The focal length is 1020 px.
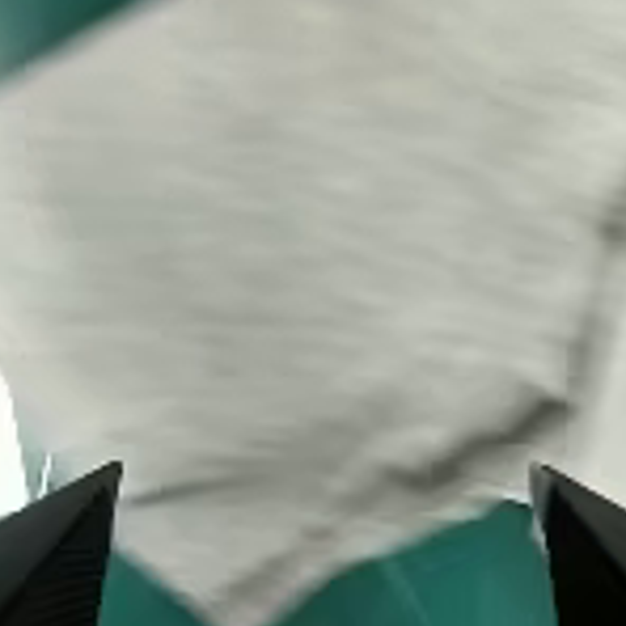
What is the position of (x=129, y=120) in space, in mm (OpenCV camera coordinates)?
(-48, -50, 266)

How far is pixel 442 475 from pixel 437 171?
95mm

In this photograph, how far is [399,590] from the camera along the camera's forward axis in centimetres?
33.2

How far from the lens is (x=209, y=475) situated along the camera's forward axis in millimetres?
300

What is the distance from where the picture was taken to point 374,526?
31.7cm

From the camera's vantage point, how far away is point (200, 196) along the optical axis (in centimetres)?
27.5

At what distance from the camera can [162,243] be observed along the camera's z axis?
0.277m

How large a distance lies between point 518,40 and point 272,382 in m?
0.119

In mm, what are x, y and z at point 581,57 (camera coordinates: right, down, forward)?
(76, -73, 288)

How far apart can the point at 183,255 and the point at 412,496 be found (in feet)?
0.346

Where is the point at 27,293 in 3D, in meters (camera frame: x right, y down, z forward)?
(-0.077, -0.005, 0.276)

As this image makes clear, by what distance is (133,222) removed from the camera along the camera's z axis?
10.77 inches

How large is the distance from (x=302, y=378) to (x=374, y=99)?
8.2 cm

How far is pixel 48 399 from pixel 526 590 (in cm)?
17.1

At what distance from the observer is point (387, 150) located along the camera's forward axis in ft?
0.929

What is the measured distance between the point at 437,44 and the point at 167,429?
0.133 metres

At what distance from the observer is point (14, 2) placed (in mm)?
265

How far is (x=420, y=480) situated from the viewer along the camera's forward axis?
31.5 cm
